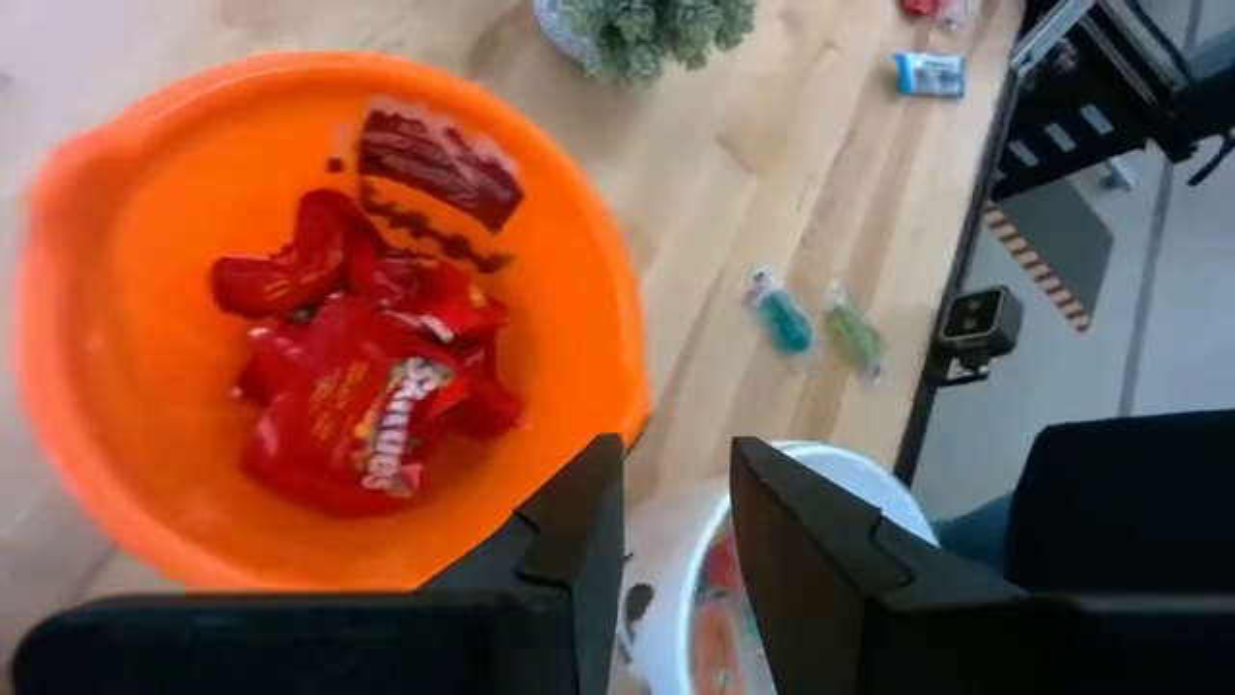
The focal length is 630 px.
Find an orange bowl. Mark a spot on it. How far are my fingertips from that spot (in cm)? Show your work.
Where the fingertips would meet: pixel (681, 462), depth: about 11.0 cm
Orange bowl: pixel (168, 192), depth: about 17.9 cm
Forward = object depth - fingertip depth = 17.9 - 11.0 = 6.9 cm
Right of the fingertips: about -14.2 cm
Down from the fingertips: about -6.6 cm
Total distance = sqrt(forward^2 + right^2 + down^2) = sqrt(6.9^2 + (-14.2)^2 + (-6.6)^2) = 17.1 cm
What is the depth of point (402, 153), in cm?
22.4
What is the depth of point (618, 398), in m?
0.21
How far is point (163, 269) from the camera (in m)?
0.19
